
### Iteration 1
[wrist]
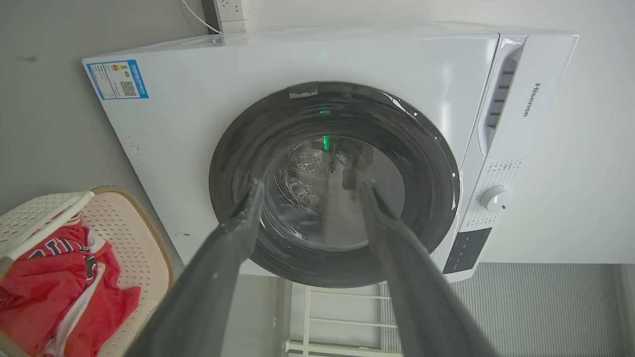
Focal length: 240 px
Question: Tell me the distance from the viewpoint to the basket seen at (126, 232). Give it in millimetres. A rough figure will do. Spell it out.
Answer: Four hundred sixty-eight millimetres

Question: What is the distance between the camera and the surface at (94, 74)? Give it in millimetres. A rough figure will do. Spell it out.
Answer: Four hundred fifty-three millimetres


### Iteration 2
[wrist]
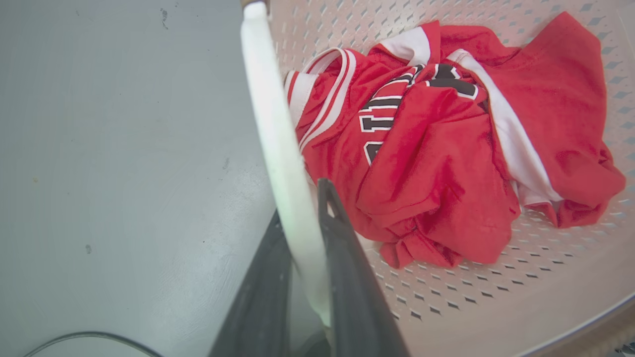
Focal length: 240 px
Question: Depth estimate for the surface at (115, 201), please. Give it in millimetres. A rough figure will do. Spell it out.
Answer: Two hundred eighty millimetres

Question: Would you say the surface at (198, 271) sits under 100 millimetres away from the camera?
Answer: Nope

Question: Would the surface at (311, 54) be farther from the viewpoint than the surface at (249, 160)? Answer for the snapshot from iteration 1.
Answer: Nope

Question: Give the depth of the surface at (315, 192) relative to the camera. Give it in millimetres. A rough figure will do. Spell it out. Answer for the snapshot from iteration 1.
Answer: Five hundred seventy-one millimetres

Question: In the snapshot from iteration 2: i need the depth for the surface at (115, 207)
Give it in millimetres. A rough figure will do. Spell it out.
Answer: Two hundred eighty millimetres

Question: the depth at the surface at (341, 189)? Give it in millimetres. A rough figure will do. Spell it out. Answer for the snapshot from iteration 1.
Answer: Five hundred fifty-five millimetres

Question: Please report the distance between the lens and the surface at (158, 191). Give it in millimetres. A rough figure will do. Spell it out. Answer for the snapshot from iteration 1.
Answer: Five hundred ninety-six millimetres

